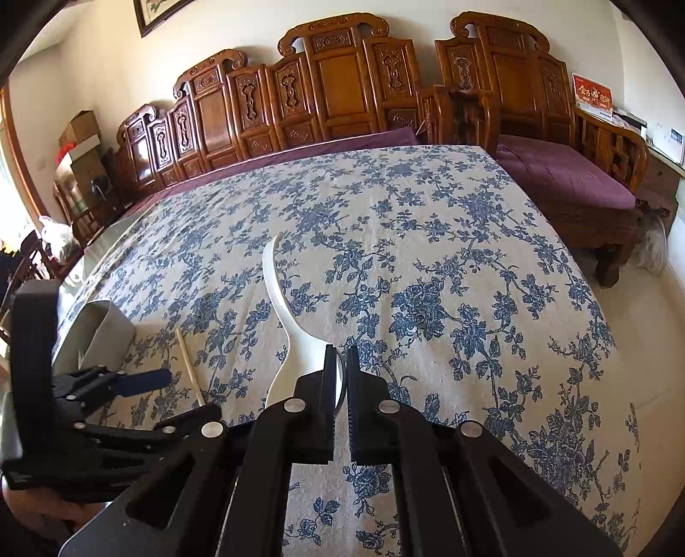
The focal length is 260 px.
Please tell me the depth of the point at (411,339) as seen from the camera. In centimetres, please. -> 19.9 cm
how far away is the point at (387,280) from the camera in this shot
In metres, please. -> 0.248 m
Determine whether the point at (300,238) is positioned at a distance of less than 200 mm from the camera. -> nope
